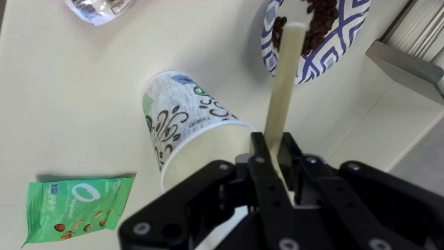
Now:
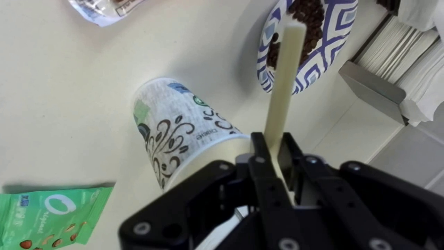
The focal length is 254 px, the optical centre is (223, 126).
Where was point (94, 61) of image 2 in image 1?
[100, 59]
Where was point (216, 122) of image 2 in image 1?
[211, 110]
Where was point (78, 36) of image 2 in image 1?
[82, 37]
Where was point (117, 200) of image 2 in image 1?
[139, 190]
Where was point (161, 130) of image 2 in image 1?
[160, 120]
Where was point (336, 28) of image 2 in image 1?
[353, 5]
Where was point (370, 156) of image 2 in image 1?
[409, 144]
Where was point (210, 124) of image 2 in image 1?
[204, 112]
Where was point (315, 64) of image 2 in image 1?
[332, 47]
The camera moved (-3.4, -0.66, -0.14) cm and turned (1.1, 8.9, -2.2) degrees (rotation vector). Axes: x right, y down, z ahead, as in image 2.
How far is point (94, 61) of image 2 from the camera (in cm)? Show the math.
Same point in image 1: (100, 59)
Lens distortion: small
Without the rotation = (100, 59) rotated by (-1.1, -8.9, 2.2) degrees = (51, 52)
Shift in x = 51 − 94 = -43 px
Pixels from centre = 51 − 223 = -172 px
Depth = (focal length × move right − pixels from centre × move ahead) / shift = (254 × (-3.4) − (-172) × (-0.14)) / (-43) = (-863.6 − 24.08) / (-43) = -887.68 / (-43) = 20.6 cm
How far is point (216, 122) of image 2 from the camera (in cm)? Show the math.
Same point in image 1: (211, 110)
Lens distortion: small
Without the rotation = (211, 110) rotated by (-1.1, -8.9, 2.2) degrees = (171, 113)
Shift in x = 171 − 216 = -45 px
Pixels from centre = 171 − 223 = -52 px
Depth = (focal length × move right − pixels from centre × move ahead) / shift = (254 × (-3.4) − (-52) × (-0.14)) / (-45) = (-863.6 − 7.28) / (-45) = -870.88 / (-45) = 19.4 cm
